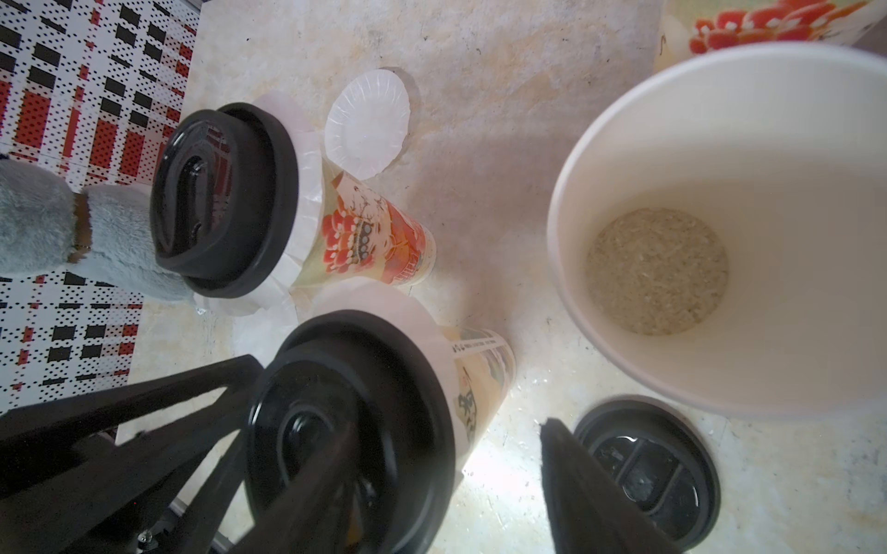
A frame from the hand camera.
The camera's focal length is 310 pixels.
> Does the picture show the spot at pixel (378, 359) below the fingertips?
No.
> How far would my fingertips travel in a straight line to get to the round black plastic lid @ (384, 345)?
Close to 36 mm.
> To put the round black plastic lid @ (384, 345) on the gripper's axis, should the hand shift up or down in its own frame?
The gripper should go up.
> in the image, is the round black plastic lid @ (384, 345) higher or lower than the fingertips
The round black plastic lid @ (384, 345) is higher in the image.
